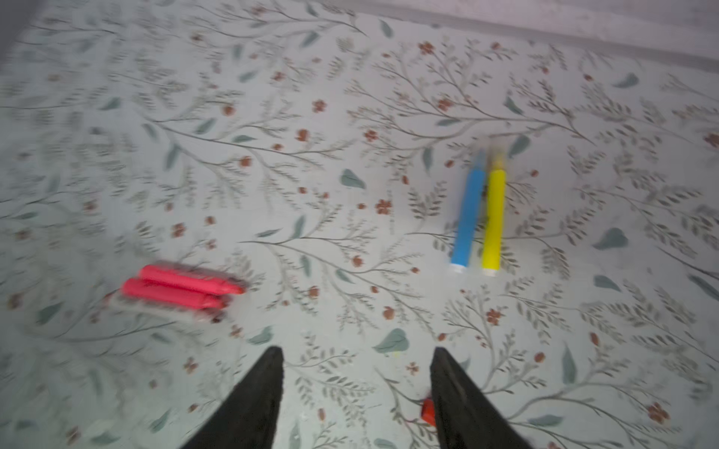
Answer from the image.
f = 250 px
Query: fingertips—the yellow pen at (x=498, y=175) distance?
a: 3 cm b: 11 cm c: 6 cm d: 23 cm
Result: d
Query: Which way must you shift to be aligned with the red pen cap at (x=193, y=281): left or right?
a: left b: right
Result: a
Query: Move the jaws to point at the blue pen at (x=475, y=180): how far each way?
a: left: 12 cm; up: 1 cm b: right: 12 cm; up: 1 cm
Result: b
Query: how much further forward from fingertips to the red pen cap at (x=193, y=281)
a: 33 cm b: 22 cm c: 9 cm d: 14 cm
Result: d
Query: Forward gap along the gripper's axis between gripper tips and the blue pen at (x=475, y=180)?
a: 31 cm b: 18 cm
Result: b
